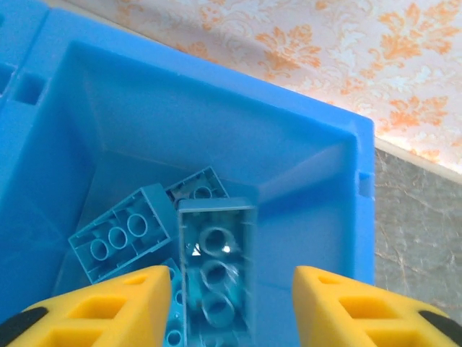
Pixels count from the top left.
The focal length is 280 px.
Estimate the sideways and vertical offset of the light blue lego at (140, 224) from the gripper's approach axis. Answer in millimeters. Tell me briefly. It's 52 mm to the left and 25 mm down.
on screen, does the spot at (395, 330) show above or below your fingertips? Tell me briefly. In the shot, the spot at (395, 330) is below the fingertips.
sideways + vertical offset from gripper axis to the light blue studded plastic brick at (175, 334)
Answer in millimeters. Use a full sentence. It's 32 mm to the left and 83 mm down in the gripper's frame.
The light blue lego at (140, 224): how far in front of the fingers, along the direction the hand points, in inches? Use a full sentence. The approach depth from the fingertips to the light blue lego at (140, 224) is about 2.5 in.
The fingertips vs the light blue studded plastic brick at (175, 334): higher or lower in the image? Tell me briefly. In the image, the fingertips appear higher than the light blue studded plastic brick at (175, 334).
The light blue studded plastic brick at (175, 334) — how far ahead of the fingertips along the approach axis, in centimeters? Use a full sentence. Projected onto the approach axis, the distance from the fingertips to the light blue studded plastic brick at (175, 334) comes to 3.7 cm.
